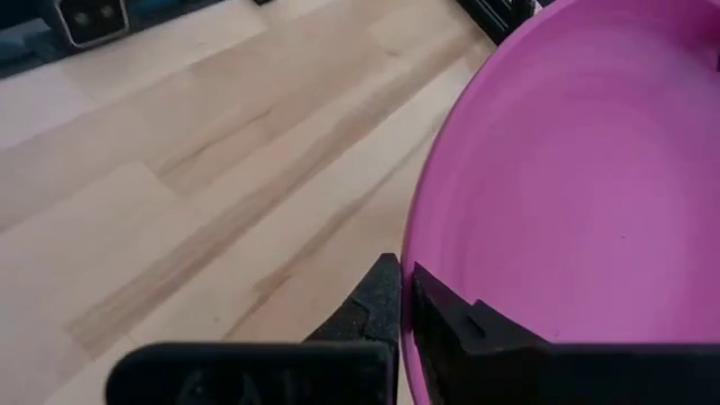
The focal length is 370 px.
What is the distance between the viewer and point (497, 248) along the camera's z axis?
0.130m

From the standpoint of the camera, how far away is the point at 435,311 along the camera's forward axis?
0.071m

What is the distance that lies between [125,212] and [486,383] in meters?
0.261

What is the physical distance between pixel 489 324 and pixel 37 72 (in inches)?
12.92

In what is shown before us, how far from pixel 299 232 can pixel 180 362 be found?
0.832ft

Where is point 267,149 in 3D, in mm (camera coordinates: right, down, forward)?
(-77, -47, 302)

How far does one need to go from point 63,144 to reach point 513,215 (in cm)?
28.0

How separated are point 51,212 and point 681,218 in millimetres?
338

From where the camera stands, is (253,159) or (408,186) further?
(408,186)

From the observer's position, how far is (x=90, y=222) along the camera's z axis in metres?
0.232

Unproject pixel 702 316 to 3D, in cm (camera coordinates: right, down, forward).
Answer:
(15.0, 4.9, 15.9)

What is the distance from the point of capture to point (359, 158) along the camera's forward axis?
1.108 ft

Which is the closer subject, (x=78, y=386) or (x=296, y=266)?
(x=78, y=386)

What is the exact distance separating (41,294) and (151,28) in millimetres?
216

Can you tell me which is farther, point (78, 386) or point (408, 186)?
point (408, 186)

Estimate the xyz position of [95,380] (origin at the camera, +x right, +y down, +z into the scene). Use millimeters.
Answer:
(-151, 100, 205)

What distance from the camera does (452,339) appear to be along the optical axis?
0.062 metres

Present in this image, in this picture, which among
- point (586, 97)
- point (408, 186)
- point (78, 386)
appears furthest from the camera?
point (408, 186)

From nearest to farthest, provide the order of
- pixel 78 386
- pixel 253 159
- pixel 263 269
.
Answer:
pixel 78 386 → pixel 263 269 → pixel 253 159

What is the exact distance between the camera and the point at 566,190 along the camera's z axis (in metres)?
0.137

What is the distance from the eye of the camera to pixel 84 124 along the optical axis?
251mm

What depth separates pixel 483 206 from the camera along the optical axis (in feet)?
0.412

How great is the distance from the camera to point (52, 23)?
242 mm
